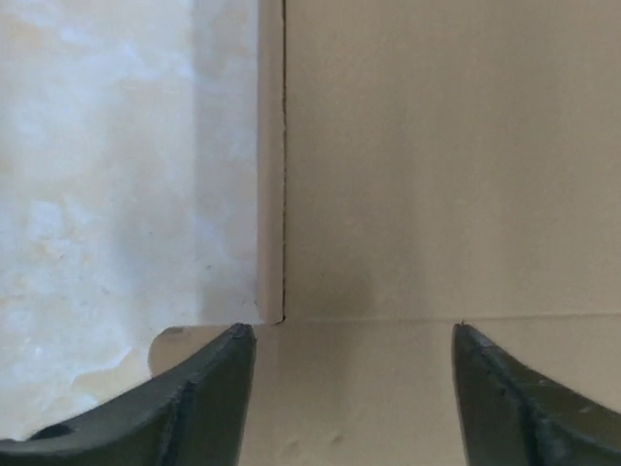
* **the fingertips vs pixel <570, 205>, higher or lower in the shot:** lower
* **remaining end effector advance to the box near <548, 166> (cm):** 7.5
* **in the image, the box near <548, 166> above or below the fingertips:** above
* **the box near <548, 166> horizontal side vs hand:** right
